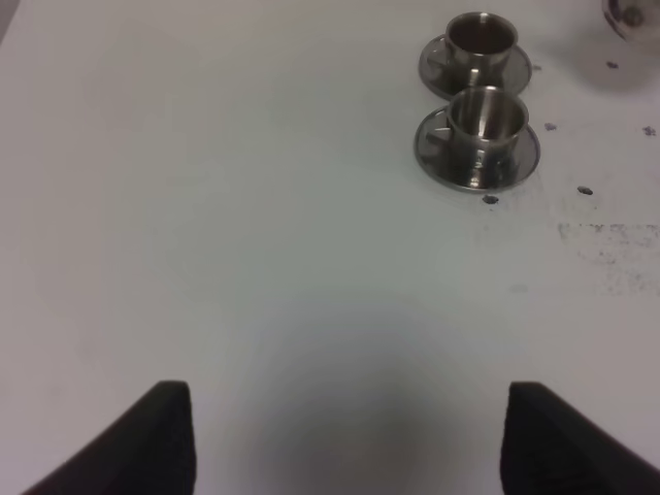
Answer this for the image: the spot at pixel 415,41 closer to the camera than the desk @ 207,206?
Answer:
no
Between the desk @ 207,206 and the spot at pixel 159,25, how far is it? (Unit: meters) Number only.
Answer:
0.225
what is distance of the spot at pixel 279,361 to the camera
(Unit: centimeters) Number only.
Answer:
38.0
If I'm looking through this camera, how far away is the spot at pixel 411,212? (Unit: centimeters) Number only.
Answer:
44.7
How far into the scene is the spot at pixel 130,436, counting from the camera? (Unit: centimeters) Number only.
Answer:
9.5
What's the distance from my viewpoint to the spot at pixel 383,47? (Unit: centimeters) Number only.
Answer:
55.6
